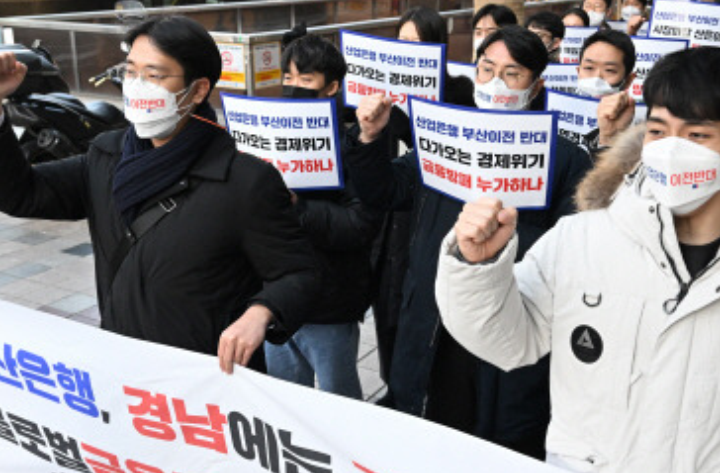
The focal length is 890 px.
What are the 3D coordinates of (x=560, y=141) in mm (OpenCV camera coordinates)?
(719, -338, 3206)

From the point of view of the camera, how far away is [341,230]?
3.46m

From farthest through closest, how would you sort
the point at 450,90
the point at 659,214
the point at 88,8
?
the point at 88,8
the point at 450,90
the point at 659,214

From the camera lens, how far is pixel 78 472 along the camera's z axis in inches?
108

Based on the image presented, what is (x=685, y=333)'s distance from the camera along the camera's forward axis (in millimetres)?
1816

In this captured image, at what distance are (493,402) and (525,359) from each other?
2.92ft

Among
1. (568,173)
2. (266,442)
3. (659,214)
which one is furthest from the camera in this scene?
(568,173)

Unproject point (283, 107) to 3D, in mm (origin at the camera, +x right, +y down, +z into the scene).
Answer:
(-317, -534, 3755)

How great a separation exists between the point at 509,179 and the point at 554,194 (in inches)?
7.0

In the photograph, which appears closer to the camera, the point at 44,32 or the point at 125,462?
the point at 125,462

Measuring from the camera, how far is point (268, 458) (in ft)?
7.63

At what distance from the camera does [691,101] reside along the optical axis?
1.91 meters

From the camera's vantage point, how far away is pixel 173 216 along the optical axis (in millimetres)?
2523

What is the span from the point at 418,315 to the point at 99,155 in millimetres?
1211

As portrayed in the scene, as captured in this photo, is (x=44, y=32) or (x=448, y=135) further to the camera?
(x=44, y=32)

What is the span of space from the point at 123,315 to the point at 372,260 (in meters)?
1.42

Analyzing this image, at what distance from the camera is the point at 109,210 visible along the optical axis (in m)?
2.66

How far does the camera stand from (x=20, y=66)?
275cm

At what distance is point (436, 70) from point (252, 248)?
295 centimetres

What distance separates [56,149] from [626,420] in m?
7.53

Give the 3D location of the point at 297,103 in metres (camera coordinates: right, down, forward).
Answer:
(-0.26, -0.54, 3.71)

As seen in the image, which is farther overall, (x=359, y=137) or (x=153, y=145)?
(x=359, y=137)

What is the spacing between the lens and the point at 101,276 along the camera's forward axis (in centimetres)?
277
